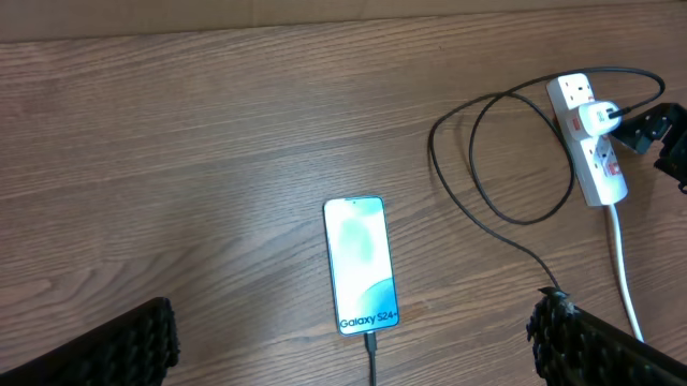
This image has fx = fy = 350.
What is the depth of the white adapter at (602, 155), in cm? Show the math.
Real size ≈ 20.2 cm
Edge pixels: (574, 74), (618, 201)
Apparent size = √((618 - 574)² + (201 - 74)²) = 134 px
Depth = focal length · real size / apparent size = 350 · 20.2 / 134 = 52.8 cm
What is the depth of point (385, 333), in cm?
42.0
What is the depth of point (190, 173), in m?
0.39
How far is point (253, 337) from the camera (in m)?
0.38
